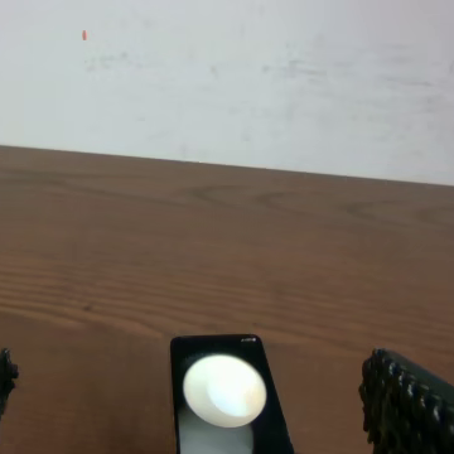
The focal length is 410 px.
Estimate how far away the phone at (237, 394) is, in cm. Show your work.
Real span ≈ 7.0 cm
Endpoints: (172, 398), (276, 393)
Apparent span = √((276 - 172)² + (398 - 393)²) = 104 px
Depth = focal length · real span / apparent span = 410 · 7.0 / 104 = 27.6 cm
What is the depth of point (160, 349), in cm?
31.0
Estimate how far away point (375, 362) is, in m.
0.09
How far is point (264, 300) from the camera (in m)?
0.36
